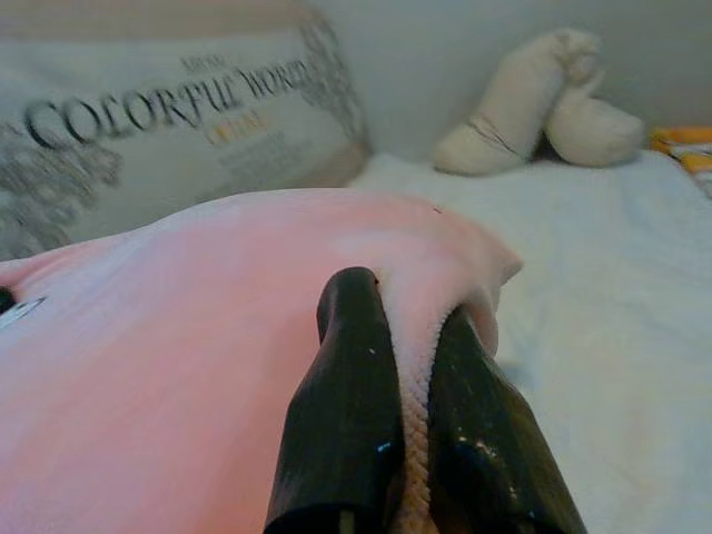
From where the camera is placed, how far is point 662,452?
0.369m

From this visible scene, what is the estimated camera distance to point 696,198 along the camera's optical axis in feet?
2.665

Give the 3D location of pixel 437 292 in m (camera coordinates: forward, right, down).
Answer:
(0.080, 0.014, 0.005)

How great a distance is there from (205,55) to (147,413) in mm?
891

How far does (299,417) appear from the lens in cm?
6.0

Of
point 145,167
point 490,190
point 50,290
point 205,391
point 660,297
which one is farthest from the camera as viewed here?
point 490,190

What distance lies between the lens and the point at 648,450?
37.2 centimetres

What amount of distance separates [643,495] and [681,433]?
7.9cm

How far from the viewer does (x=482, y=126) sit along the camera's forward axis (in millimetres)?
1123

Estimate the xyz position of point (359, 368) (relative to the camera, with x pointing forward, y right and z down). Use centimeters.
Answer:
(6.3, 0.1, 1.4)

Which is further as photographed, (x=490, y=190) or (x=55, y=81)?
(x=490, y=190)

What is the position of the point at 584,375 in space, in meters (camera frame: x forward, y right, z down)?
(0.456, 0.229, 0.110)

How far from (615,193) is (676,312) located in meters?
0.421

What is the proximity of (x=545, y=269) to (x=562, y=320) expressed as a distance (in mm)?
130

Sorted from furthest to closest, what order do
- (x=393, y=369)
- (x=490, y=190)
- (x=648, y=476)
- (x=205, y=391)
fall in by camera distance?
(x=490, y=190)
(x=648, y=476)
(x=205, y=391)
(x=393, y=369)

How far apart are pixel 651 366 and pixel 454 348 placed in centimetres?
48.8

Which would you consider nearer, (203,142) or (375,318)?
(375,318)

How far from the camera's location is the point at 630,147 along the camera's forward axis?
3.315 ft

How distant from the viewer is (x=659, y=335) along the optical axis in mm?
498

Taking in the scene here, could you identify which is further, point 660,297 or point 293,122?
point 293,122

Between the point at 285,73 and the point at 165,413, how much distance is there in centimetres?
108.3

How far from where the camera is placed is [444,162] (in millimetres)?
1157

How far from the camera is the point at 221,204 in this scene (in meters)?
0.237
